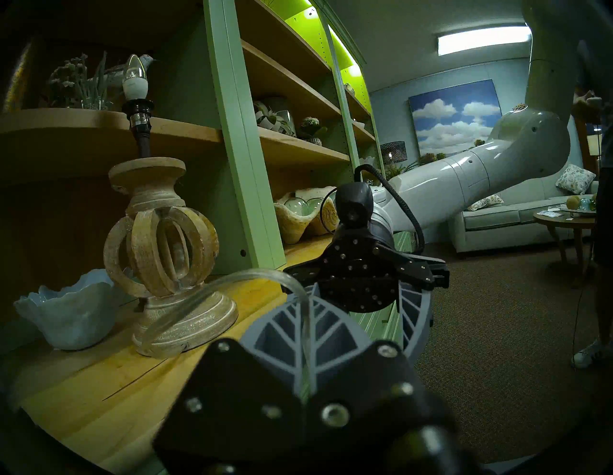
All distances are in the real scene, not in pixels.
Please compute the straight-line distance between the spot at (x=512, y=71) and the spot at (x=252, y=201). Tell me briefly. 3.97 meters or so.
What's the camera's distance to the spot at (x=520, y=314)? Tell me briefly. Roughly 1.21 meters from the viewpoint.
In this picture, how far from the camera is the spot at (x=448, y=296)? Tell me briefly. 1.70 meters.
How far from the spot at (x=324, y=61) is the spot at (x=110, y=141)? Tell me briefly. It comes to 1.18 meters.
